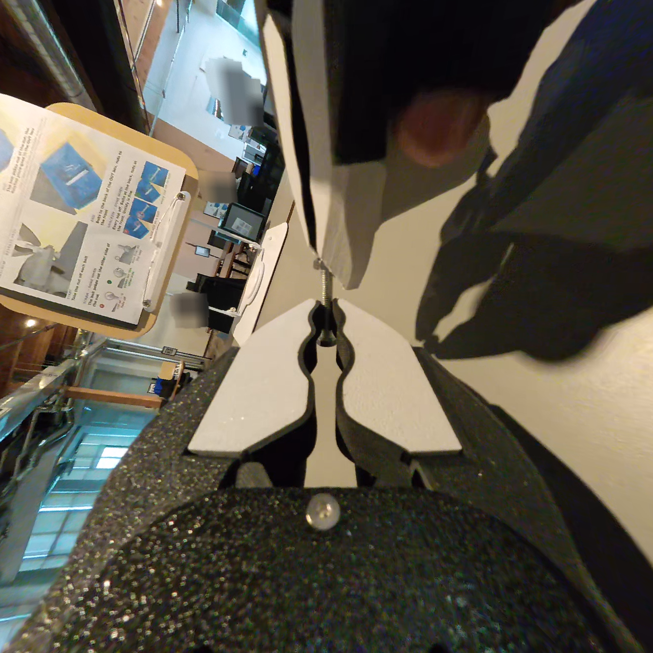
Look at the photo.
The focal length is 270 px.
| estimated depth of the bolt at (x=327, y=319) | 12.7 centimeters. |
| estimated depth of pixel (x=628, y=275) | 9.2 centimeters. |
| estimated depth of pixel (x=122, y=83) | 350.7 centimeters. |
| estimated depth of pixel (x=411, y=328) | 16.7 centimeters. |
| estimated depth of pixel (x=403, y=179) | 8.7 centimeters. |
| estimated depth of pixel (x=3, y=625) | 442.5 centimeters. |
